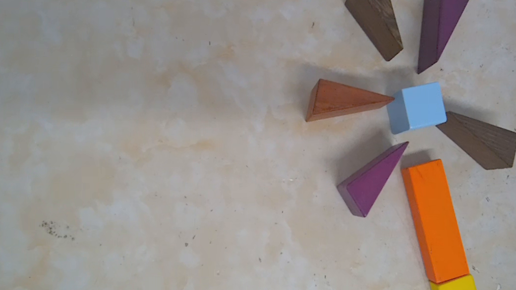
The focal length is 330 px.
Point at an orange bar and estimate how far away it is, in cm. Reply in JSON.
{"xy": [427, 183], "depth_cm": 26.1}
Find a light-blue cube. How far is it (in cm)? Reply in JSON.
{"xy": [417, 109], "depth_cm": 24.6}
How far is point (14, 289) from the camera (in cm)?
24.7
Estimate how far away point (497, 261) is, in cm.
27.6
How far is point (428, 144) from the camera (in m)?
0.275
